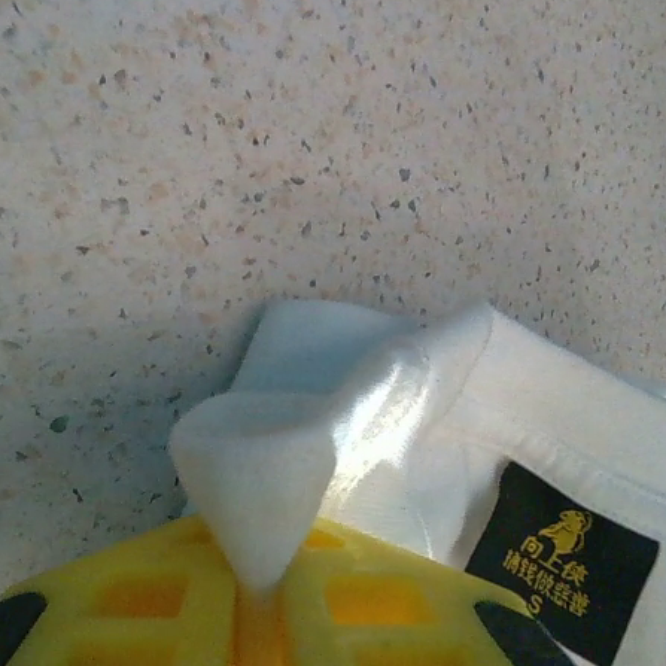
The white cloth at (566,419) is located 101 mm from the end effector's fingertips.
